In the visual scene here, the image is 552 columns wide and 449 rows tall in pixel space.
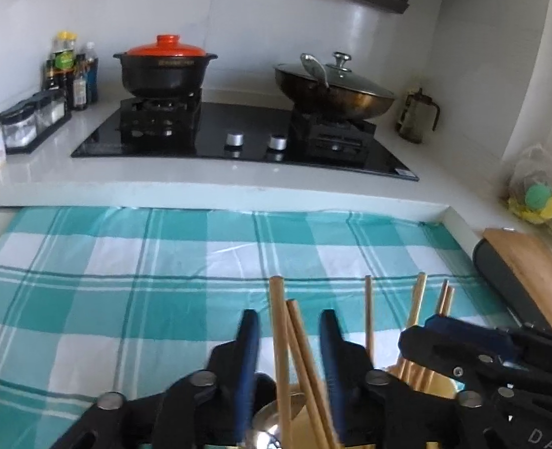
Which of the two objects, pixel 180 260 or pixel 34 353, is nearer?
pixel 34 353

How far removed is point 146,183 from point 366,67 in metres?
0.851

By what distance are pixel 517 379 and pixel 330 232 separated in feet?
1.442

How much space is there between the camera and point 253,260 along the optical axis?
0.436m

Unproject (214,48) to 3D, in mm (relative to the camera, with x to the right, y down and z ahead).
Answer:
(-196, -552, 843)

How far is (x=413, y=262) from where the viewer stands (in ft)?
1.626

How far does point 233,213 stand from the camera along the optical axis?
0.514m

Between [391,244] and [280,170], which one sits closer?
[391,244]

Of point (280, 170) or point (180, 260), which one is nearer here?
point (180, 260)

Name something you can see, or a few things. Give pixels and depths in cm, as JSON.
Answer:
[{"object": "wooden cutting board", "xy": [544, 280], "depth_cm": 38.8}, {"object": "checked cloth", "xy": [114, 300], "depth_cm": 33.3}, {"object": "lidded wok", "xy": [334, 89], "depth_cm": 59.5}, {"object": "red-lidded pot", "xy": [165, 69], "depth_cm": 56.8}, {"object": "black hob", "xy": [239, 139], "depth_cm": 59.1}, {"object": "metal spoon", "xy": [265, 427], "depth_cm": 14.4}]

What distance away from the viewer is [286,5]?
79.3cm

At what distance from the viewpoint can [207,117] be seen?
2.489ft

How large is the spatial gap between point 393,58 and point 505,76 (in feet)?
1.405

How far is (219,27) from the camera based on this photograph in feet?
2.645

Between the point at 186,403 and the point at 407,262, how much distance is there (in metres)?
0.490

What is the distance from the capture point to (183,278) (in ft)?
1.257

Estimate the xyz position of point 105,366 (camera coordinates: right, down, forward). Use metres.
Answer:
(-0.179, 0.144, 0.261)

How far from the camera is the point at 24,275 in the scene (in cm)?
32.3
